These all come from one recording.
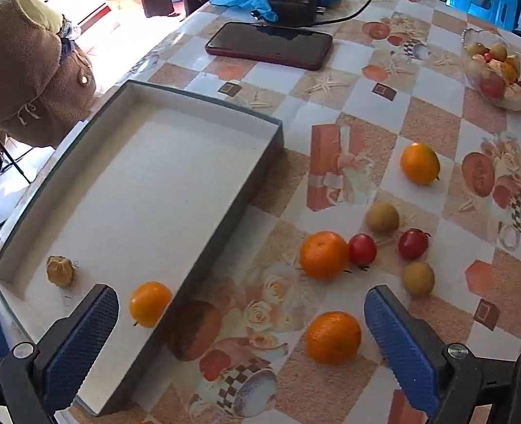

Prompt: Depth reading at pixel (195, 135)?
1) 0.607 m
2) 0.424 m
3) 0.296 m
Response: 3

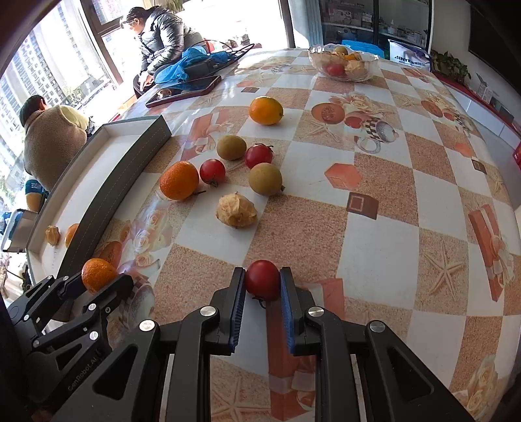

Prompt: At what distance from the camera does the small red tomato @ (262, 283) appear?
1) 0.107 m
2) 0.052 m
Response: 1

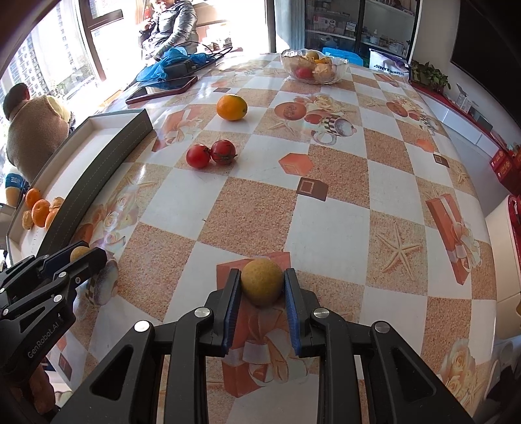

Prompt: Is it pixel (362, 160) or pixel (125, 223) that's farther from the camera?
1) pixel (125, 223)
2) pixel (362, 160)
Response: 2

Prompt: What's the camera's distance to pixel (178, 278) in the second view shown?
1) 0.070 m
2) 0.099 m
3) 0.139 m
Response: 3

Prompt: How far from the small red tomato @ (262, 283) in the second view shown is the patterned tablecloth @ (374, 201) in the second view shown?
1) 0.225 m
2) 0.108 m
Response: 2

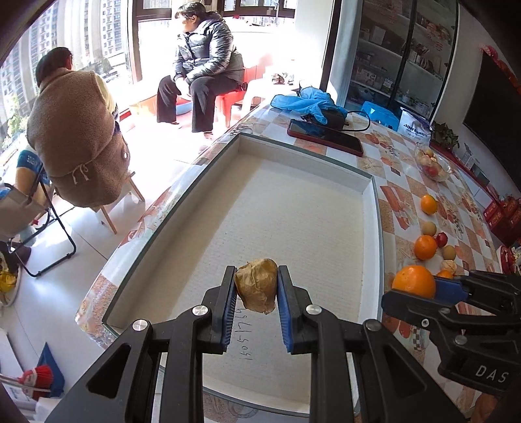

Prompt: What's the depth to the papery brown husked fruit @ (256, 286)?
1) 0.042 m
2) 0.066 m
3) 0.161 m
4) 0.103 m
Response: 4

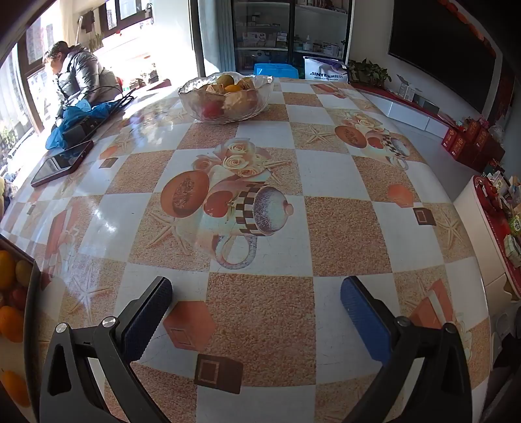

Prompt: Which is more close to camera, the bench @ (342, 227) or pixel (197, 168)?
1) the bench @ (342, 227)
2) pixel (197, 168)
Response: 1

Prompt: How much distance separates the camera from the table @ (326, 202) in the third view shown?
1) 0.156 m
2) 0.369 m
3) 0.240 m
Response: 1

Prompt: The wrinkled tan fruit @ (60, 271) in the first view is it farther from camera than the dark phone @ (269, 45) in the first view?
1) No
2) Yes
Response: 1

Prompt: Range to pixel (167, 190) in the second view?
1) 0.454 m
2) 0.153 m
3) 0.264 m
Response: 2

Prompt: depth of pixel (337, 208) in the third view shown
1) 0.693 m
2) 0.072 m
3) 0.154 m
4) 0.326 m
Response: 3

